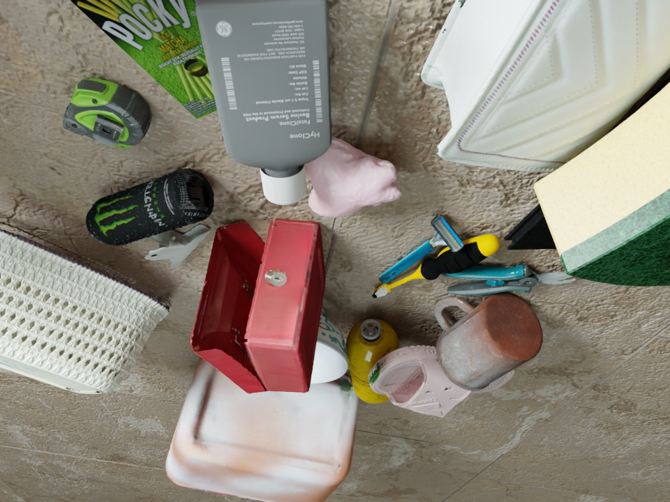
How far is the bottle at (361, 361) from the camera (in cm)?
86.4
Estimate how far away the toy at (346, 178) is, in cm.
57.7
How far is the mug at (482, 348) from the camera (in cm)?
78.0
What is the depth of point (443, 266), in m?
0.701
